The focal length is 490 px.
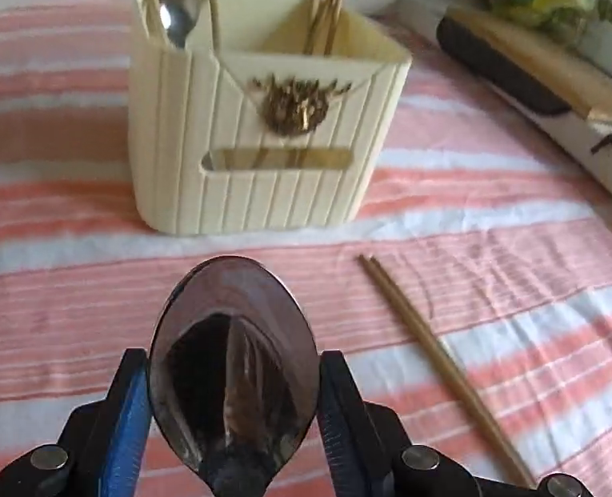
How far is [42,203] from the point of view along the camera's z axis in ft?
0.933

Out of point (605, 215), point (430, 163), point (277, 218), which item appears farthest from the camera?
point (605, 215)

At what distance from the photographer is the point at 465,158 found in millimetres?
462

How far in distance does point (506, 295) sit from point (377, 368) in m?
0.131

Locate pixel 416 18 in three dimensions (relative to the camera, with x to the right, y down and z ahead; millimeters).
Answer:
(193, -373, 742)

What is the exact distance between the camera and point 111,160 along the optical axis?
33.4cm

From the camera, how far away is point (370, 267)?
12.46 inches

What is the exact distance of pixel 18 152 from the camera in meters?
0.314

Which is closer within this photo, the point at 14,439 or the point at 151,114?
the point at 14,439

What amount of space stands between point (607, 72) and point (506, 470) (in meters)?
0.919

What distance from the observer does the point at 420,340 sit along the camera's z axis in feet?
0.933

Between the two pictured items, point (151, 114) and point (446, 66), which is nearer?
point (151, 114)

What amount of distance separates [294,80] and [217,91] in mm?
40

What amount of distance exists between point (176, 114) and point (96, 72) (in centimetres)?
25.2

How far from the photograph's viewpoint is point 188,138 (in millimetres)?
252

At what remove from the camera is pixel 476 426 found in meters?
0.251

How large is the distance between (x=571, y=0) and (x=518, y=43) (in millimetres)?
275

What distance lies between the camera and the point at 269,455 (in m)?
0.095

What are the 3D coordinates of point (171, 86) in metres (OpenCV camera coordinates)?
(-0.066, -0.081, 0.231)

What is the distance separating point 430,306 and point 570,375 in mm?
114

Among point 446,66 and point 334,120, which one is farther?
point 446,66

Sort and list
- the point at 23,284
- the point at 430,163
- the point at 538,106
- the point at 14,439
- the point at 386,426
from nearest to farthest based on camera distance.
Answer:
the point at 386,426 → the point at 14,439 → the point at 23,284 → the point at 430,163 → the point at 538,106

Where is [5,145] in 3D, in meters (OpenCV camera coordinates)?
(-0.223, -0.078, 0.316)
